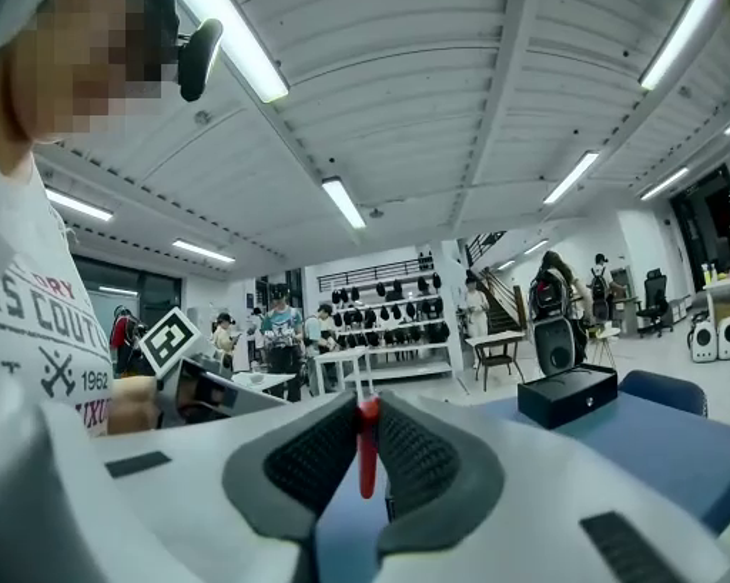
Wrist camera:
Now find how far point column 437, row 371 is from point column 198, row 274. Measure in feet. A rough figure will do. Straight line: 16ft.
Relative to point column 234, row 412, how far back does point column 504, row 214 sit (feet)? A rough figure will do. I'd say 12ft.
distance point column 446, row 176 and point column 504, row 214
Measure in feet. A rough figure will do. My estimate is 7ft.
What's the camera depth reading for point column 446, row 176 (feet)? A rough figure will do. Estimated at 8ft.
Give the depth of point column 198, row 274 relative to the camera. Measure in feet. A rough figure will do. Around 13ft.
Is point column 516, row 183 farther from the camera than point column 451, row 334, or is it the other way around? Point column 451, row 334 is further.
If I drew a straight line from point column 234, row 412 to point column 451, row 334, how long would it be (feet)? A rough figure will do. Roughly 12ft in a straight line.
